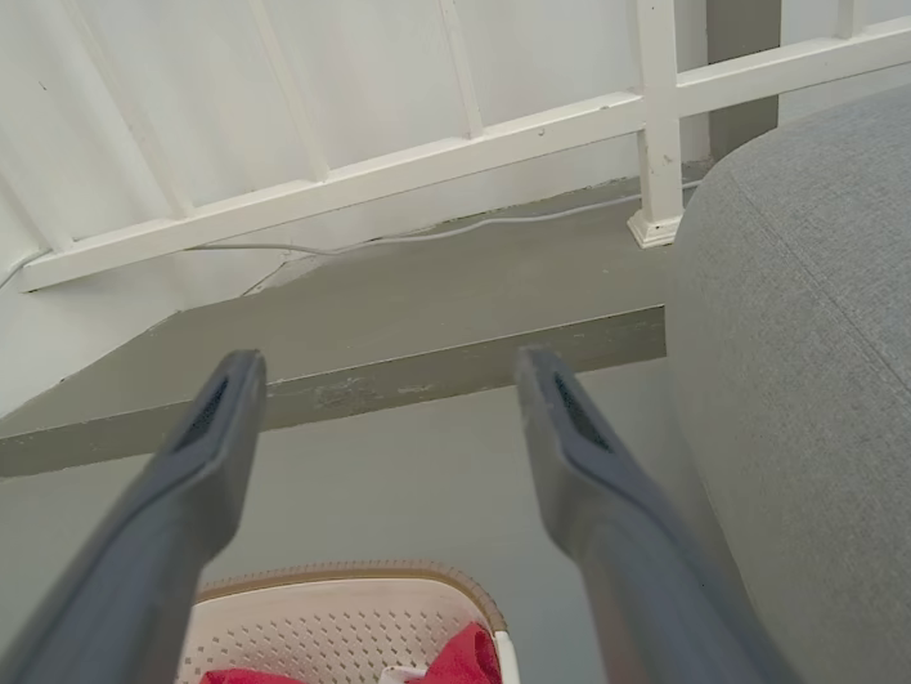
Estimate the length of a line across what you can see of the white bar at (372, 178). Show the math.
True size ≈ 81.8 cm
Edges: (25, 269), (641, 108)
Apparent size = sqrt((641 - 25)^2 + (269 - 108)^2) = 637 px
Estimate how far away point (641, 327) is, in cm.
69.0
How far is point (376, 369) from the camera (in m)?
0.757
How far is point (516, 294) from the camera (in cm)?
77.5
